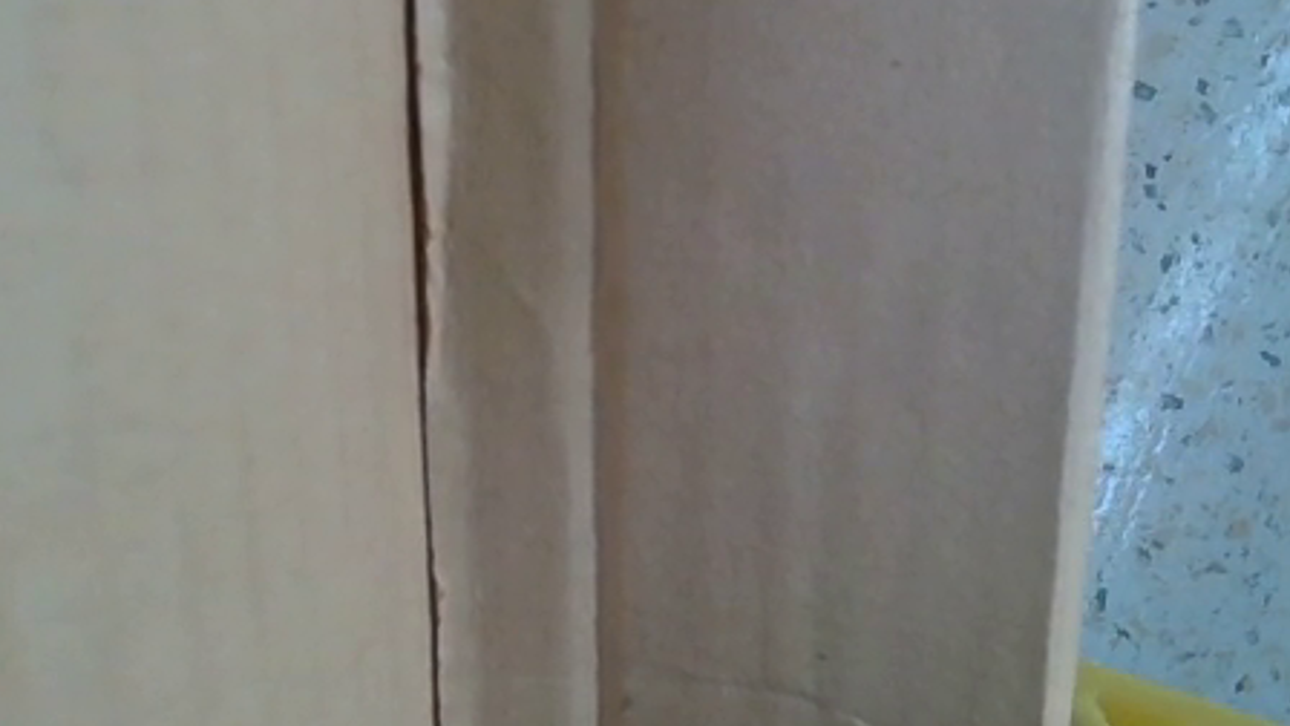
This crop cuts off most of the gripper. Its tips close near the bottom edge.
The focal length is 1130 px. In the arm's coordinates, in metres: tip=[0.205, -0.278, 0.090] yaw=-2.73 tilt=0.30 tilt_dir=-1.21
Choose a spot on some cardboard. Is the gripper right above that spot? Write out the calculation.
Cardboard: at (692, 191)
Going straight down, the gripper lands at: (763, 715)
Error right in the image ≈ -0.005 m
Error up in the image ≈ 0.045 m
Image right, in the arm's axes = (cos(yaw), sin(yaw)) = (cos(-2.73), sin(-2.73)) = (-0.916, -0.400)
Image up, in the arm's axes = (-sin(yaw), cos(yaw)) = (0.400, -0.916)
Move = error right × image right + error up × image up = -0.005 × (-0.916, -0.400) + 0.045 × (0.400, -0.916) = (0.023, -0.039) m
New position = tip + move = (0.205, -0.278) + (0.023, -0.039) = (0.228, -0.317) m
Length of the move = √(0.023² + (-0.039)²) = 0.045 m
Lined up (within 0.02 m)? 0.045 ≥ 0.02, so no
